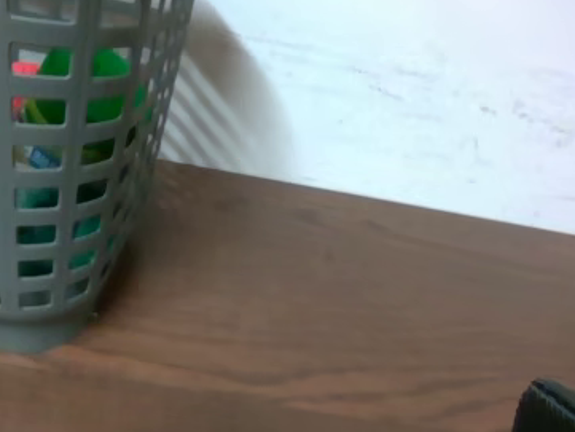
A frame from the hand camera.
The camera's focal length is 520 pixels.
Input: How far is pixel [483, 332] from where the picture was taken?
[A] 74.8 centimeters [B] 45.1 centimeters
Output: [B]
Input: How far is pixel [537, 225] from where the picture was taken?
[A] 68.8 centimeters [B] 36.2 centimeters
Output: [A]
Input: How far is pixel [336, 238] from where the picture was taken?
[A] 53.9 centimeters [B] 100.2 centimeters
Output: [A]
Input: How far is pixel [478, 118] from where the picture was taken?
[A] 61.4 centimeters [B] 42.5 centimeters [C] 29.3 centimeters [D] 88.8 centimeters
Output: [A]
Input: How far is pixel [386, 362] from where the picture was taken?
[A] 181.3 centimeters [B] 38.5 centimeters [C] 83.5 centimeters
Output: [B]
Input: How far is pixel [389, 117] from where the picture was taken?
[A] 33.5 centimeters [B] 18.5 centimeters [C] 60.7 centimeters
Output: [C]
